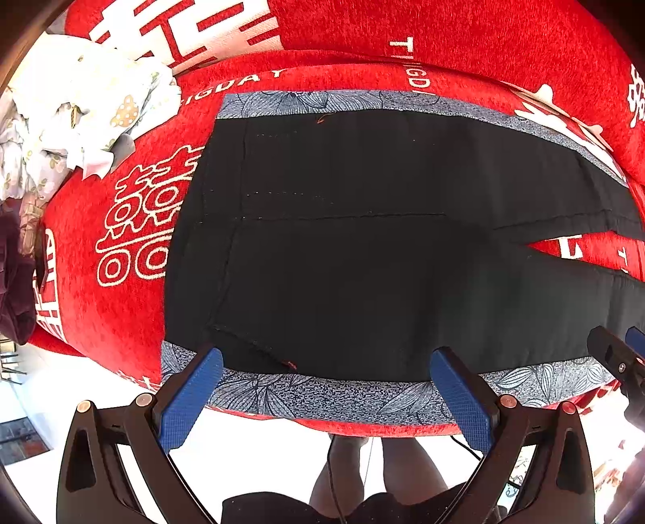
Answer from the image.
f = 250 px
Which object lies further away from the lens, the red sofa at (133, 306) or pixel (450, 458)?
Pixel (450, 458).

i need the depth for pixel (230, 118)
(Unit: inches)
9.2 in.

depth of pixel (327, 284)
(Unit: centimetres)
19.4 cm.

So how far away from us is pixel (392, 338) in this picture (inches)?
7.1 in.

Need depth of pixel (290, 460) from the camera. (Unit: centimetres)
65.6 cm.

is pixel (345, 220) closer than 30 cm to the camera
Yes.

